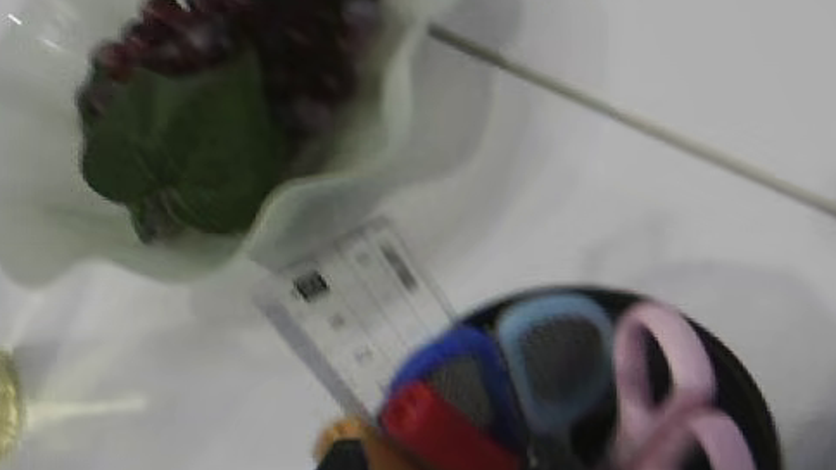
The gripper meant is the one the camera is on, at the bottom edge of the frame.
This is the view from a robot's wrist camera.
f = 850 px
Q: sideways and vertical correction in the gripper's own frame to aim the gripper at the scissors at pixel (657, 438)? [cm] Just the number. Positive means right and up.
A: 4.3, -2.2
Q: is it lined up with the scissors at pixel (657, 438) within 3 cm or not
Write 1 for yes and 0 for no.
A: 0
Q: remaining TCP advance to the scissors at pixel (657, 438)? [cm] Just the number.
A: 3.6
